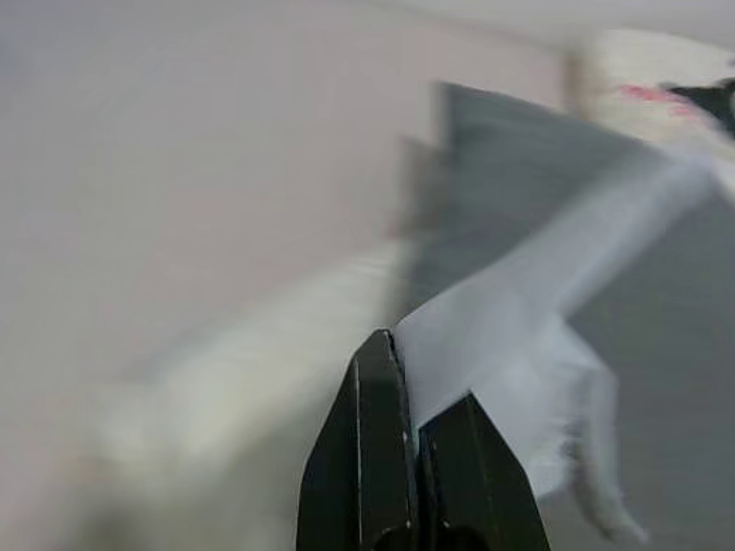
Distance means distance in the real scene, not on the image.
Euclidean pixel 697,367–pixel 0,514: 13.8 inches
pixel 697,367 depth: 10.4 inches
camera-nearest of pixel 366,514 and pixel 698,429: pixel 366,514
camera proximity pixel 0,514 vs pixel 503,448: pixel 503,448
